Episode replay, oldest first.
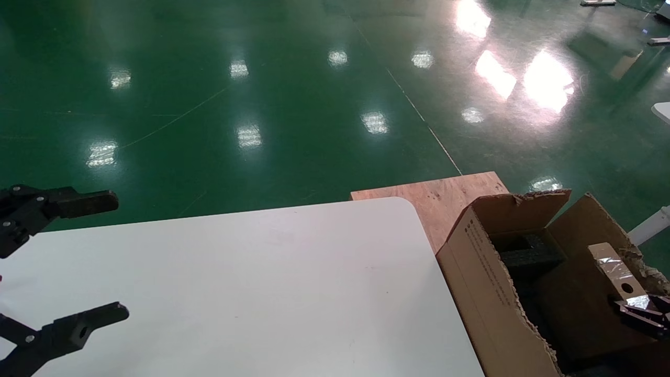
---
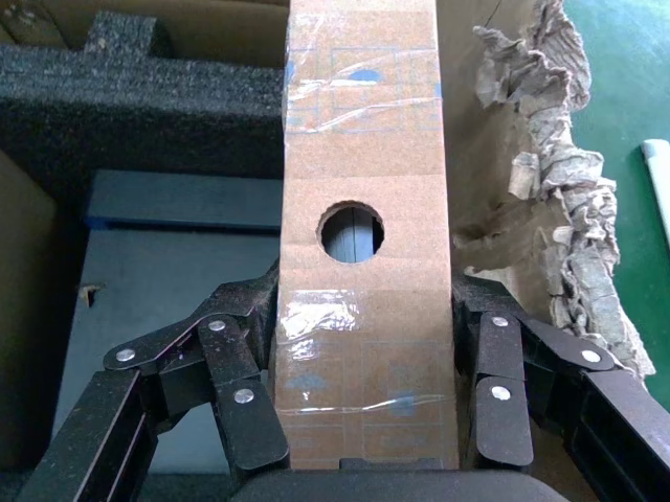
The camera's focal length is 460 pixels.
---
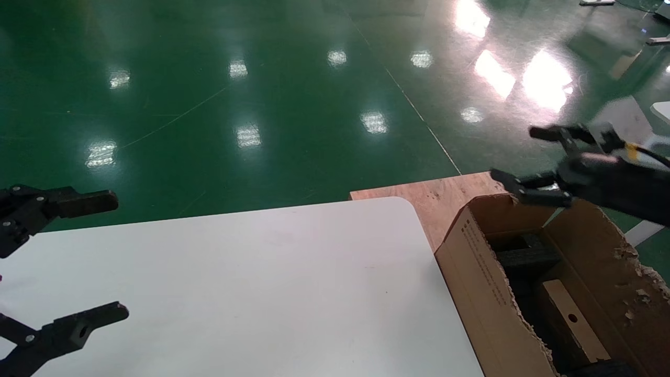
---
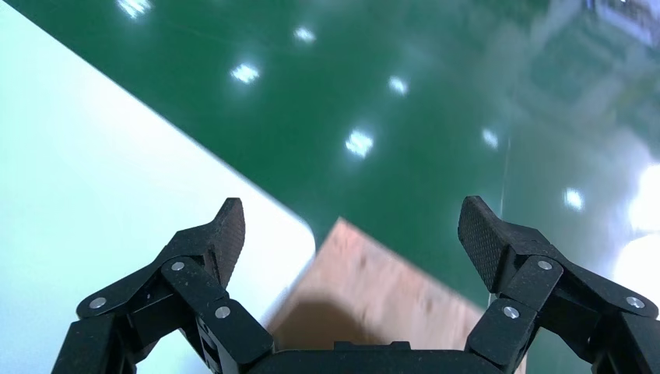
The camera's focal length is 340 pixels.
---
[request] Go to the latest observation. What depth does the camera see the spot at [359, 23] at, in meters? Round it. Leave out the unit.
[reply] 0.63
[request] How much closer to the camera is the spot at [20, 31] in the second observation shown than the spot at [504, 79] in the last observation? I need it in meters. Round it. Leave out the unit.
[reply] 0.33
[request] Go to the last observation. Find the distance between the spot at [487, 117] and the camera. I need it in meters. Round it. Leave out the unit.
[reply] 0.59
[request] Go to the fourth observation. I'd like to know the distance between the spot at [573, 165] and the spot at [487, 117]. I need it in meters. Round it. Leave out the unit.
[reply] 0.17
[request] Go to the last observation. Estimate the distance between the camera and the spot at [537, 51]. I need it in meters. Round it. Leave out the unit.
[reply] 0.74
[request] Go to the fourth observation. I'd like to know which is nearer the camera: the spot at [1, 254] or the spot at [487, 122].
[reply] spot at [1, 254]
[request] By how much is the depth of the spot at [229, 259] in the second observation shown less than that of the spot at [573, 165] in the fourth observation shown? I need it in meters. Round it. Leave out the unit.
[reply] 0.23
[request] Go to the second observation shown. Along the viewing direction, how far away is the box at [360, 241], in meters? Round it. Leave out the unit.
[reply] 0.14
